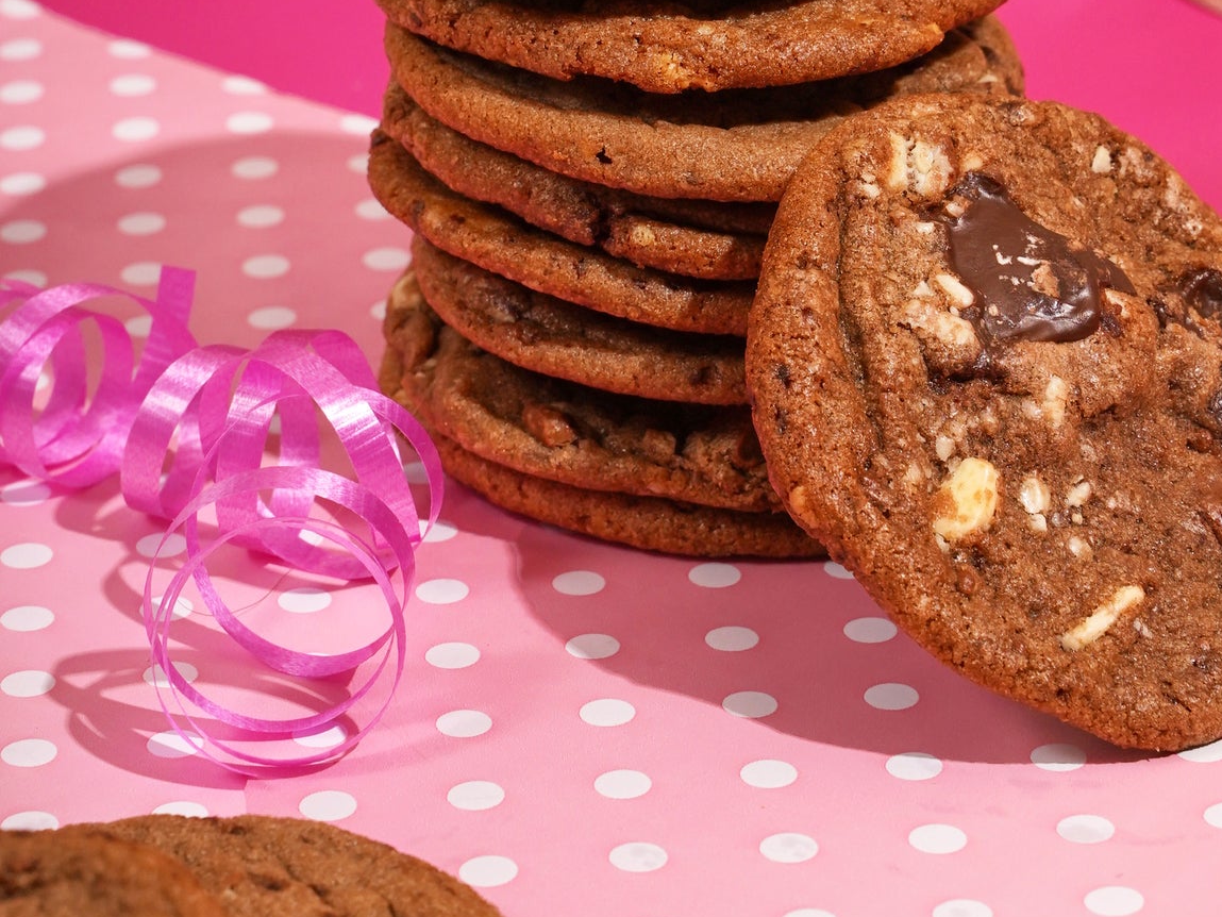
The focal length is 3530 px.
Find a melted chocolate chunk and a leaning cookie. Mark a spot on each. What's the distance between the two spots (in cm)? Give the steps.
Melted chocolate chunk: pixel (1024, 270), depth ≈ 42.6 cm
Leaning cookie: pixel (1065, 420), depth ≈ 42.0 cm
Gap in the image plane ≈ 1.8 cm
Depth gap = 42.6 − 42.0 = 0.6 cm
Straight-line distance = √(gap in the image plane² + depth gap²) = √(1.8² + 0.6²) = 1.9 cm
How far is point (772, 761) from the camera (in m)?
0.416
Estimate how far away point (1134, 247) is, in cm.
44.5
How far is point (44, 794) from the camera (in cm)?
40.8
